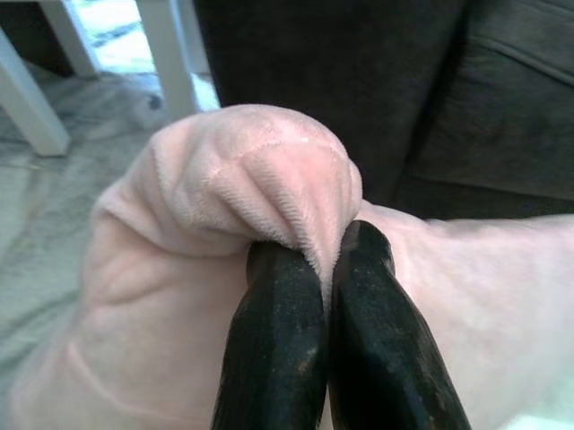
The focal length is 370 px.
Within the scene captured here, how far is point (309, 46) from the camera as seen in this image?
0.959ft

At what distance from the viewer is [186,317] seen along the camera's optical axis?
0.116m

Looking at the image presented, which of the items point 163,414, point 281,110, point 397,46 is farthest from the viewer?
point 397,46

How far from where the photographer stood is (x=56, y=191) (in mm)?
681

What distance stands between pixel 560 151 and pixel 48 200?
30.17 inches

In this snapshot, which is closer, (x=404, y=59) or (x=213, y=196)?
(x=213, y=196)

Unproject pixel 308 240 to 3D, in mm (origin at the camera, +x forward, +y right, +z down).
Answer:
(69, 3, 5)

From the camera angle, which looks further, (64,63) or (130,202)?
(64,63)

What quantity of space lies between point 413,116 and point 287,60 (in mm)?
124

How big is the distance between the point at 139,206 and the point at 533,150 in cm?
33.5

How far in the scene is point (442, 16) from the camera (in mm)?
258

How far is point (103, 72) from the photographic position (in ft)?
2.976

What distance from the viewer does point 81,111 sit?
824mm

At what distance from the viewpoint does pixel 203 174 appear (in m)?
0.077

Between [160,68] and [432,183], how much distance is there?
46.4 centimetres

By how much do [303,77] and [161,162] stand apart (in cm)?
25.1

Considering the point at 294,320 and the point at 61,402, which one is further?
the point at 61,402

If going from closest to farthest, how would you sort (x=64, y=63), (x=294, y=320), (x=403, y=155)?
(x=294, y=320) < (x=403, y=155) < (x=64, y=63)

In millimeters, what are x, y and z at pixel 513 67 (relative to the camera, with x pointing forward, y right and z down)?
(273, 168, -110)

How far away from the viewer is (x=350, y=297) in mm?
63

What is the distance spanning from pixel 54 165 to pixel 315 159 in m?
0.819

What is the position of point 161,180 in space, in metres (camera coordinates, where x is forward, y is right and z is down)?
(0.096, -0.034, -0.009)

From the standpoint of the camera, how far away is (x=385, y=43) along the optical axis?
0.908 feet
